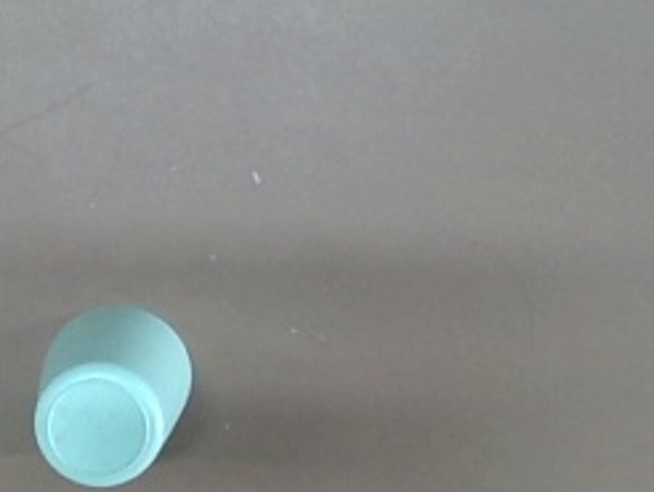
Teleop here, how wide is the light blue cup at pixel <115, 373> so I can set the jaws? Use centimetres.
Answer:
About 6.1 centimetres.
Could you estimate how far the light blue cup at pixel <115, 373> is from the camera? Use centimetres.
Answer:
It's about 44.8 centimetres away.
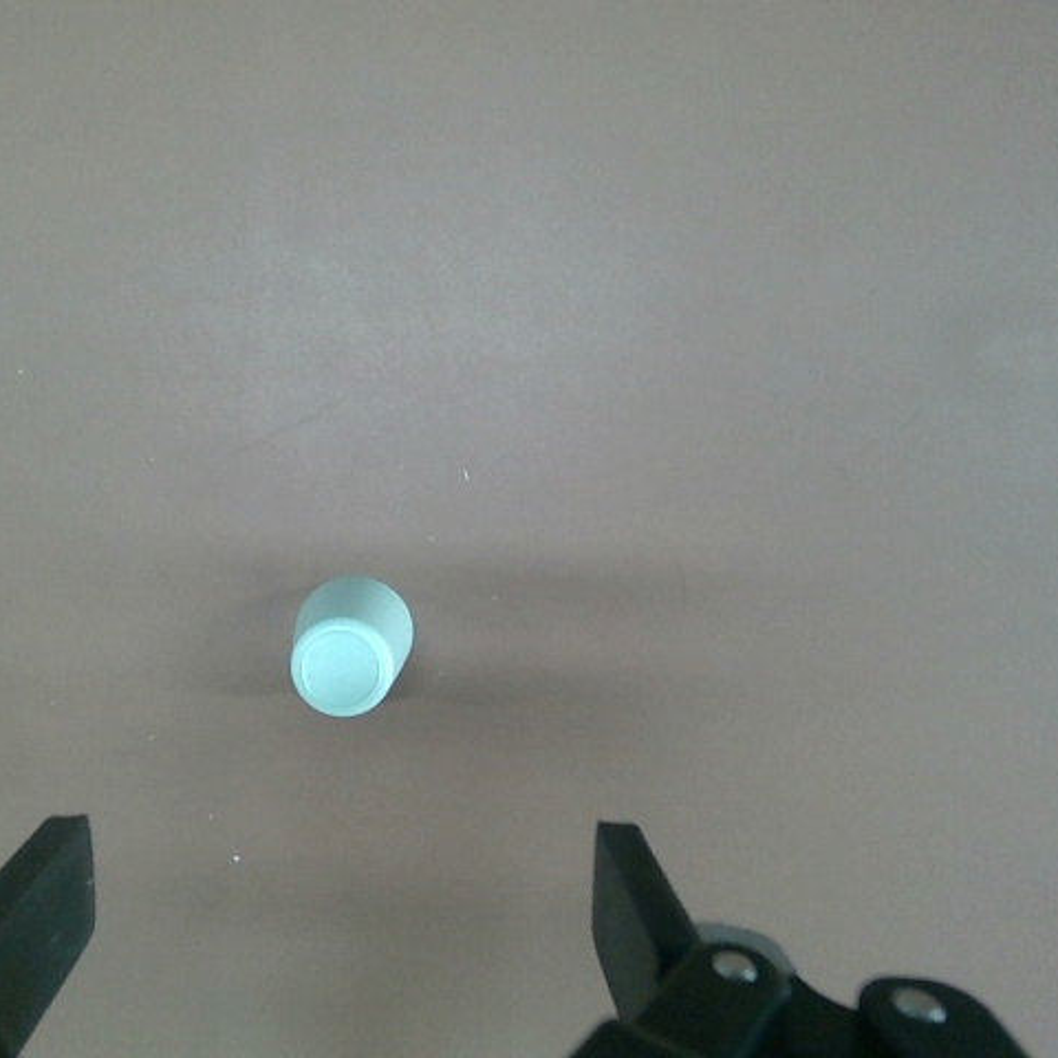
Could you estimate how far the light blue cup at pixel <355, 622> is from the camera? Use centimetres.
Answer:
It's about 45.9 centimetres away.
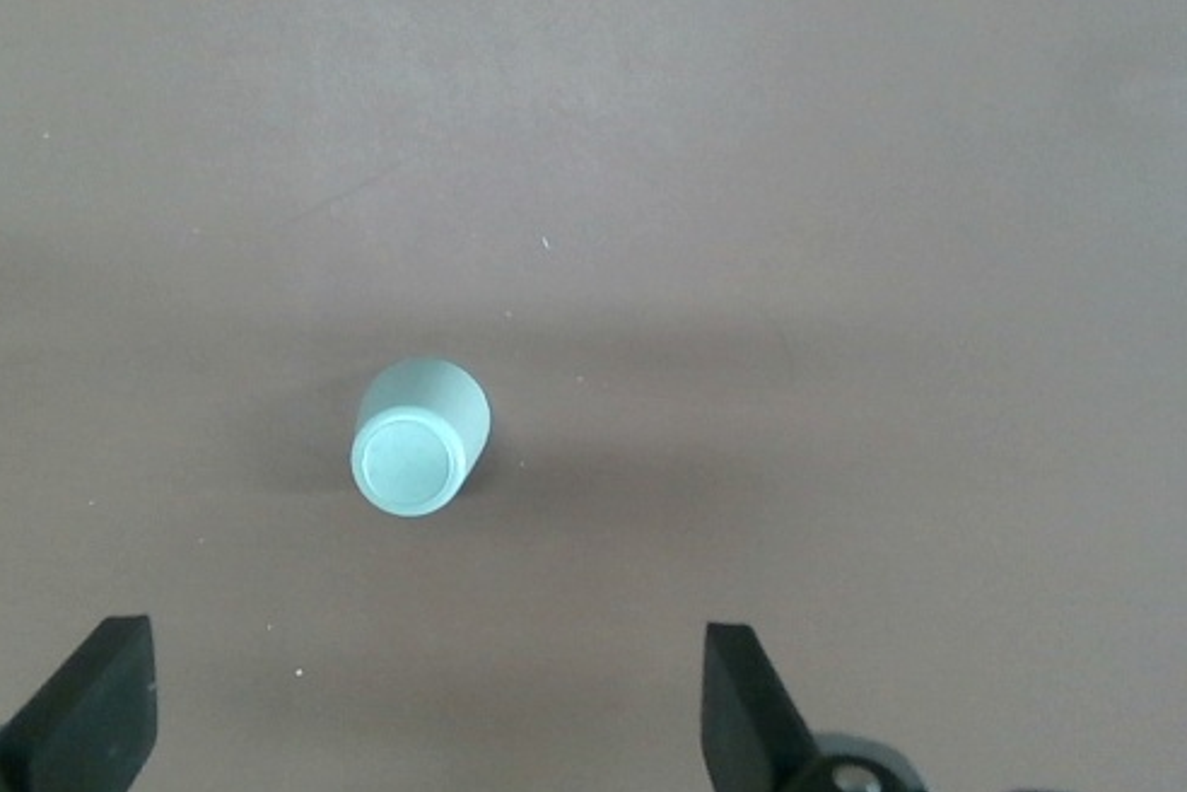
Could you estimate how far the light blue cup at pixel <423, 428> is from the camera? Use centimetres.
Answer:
It's about 45.7 centimetres away.
